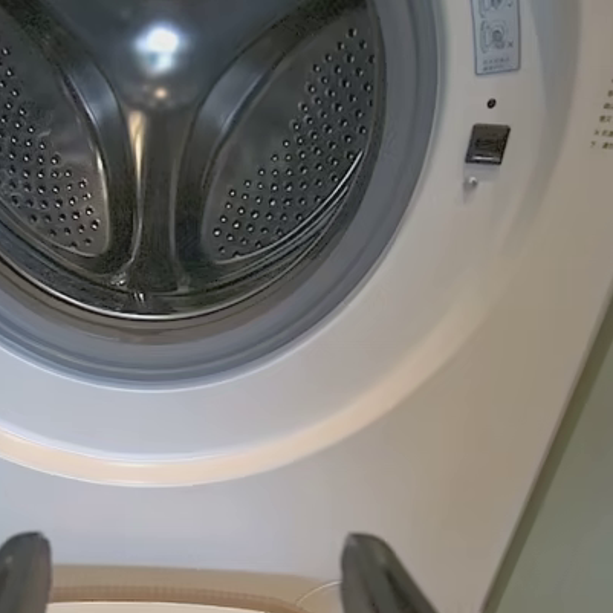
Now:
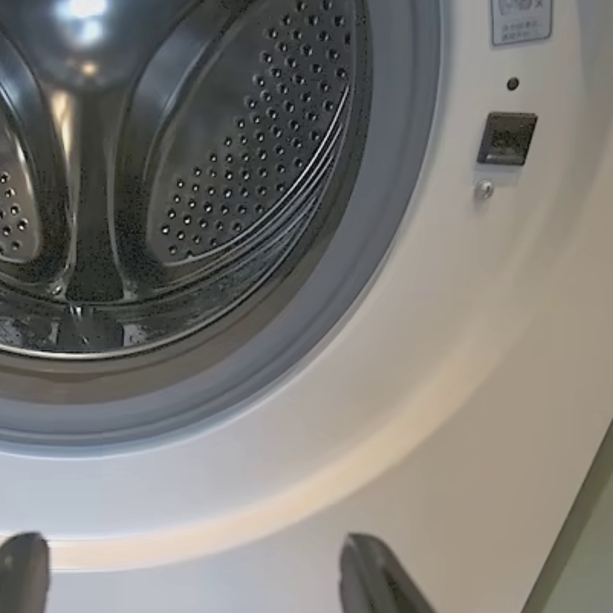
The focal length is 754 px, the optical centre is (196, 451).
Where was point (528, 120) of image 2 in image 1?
[503, 130]
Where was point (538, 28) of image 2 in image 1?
[510, 62]
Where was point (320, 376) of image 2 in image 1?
[341, 330]
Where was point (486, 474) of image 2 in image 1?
[474, 416]
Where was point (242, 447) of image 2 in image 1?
[277, 387]
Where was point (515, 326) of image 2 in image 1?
[495, 291]
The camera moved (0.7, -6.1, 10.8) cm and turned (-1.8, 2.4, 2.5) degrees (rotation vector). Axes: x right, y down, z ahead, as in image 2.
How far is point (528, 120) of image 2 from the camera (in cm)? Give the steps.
In image 1: (503, 130)
Lens distortion: too large to triangulate
Depth by eye: about 31.8 cm
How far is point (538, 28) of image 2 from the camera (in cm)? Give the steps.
In image 1: (510, 62)
Lens distortion: too large to triangulate
Depth by eye: about 29.6 cm
